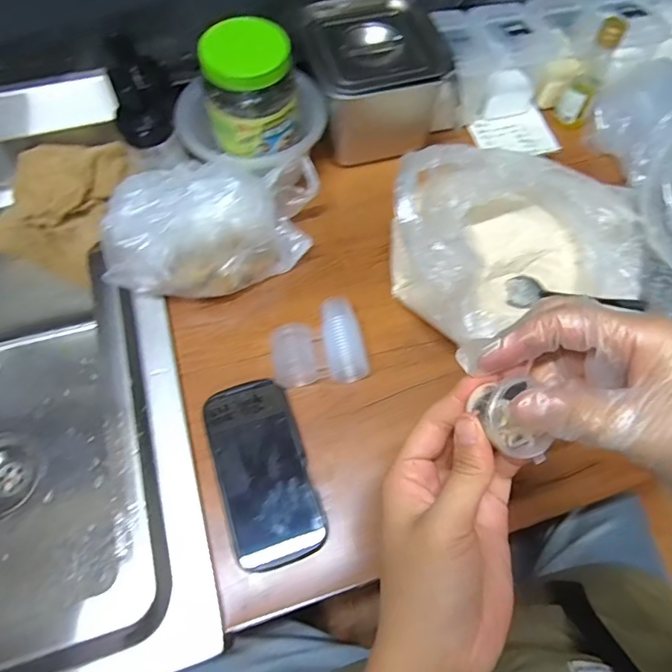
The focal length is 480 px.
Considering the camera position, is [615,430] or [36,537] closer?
[615,430]

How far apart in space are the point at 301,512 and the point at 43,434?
1.513 feet

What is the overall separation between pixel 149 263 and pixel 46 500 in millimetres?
378

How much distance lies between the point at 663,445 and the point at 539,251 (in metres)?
0.33

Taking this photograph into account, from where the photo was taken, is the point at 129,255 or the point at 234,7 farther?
the point at 234,7

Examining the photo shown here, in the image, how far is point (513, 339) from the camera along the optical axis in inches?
9.67

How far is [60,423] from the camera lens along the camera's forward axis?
68.0 centimetres

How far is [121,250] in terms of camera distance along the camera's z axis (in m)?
0.47

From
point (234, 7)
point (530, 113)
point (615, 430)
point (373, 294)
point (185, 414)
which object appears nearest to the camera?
point (615, 430)

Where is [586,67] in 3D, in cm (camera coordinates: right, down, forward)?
(34.4, -36.8, 65.1)

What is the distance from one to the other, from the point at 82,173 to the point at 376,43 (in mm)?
381

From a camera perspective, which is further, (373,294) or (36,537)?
(36,537)

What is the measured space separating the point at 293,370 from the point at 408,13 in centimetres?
46.3

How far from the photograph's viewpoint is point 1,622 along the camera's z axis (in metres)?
0.56

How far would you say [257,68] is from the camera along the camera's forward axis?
1.558 ft

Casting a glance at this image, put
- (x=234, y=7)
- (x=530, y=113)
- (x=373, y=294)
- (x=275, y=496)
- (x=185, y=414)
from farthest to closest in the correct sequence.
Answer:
(x=530, y=113) → (x=234, y=7) → (x=373, y=294) → (x=185, y=414) → (x=275, y=496)

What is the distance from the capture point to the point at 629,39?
2.185 ft

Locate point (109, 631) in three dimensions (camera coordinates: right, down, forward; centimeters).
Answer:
(-18.1, 23.7, 38.3)

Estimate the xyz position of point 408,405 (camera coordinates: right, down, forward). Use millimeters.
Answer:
(75, 71, 491)

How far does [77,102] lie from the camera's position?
555 millimetres

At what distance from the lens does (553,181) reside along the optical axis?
18.38 inches

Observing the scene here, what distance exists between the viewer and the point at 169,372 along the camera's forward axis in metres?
0.48

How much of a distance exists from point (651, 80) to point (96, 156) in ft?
2.37
